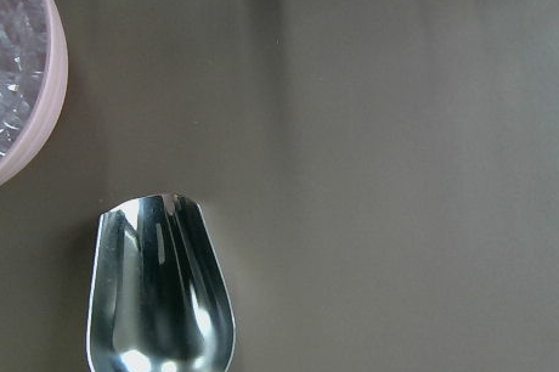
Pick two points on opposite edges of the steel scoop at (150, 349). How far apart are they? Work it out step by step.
Physical size ≈ 9.3 cm
Edges: (87, 343), (229, 358)
Apparent size = √((229 − 87)² + (358 − 343)²) = 143 px
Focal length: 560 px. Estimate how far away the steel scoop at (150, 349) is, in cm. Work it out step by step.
Depth = focal length × physical size ÷ apparent size = 560 × 9.3 ÷ 143 = 36.4 cm
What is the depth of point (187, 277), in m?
0.380
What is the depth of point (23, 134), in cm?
30.8
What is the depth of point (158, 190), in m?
0.404
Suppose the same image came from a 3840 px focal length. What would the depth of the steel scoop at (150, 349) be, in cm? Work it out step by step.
Depth = focal length × physical size ÷ apparent size = 3840 × 9.3 ÷ 143 = 249.7 cm
